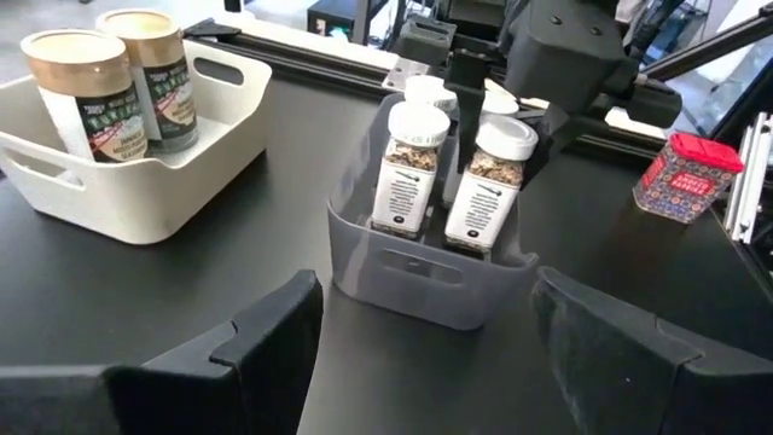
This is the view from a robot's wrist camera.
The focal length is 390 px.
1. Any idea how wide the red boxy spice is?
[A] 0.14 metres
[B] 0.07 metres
B
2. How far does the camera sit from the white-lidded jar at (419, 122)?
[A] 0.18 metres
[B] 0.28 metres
B
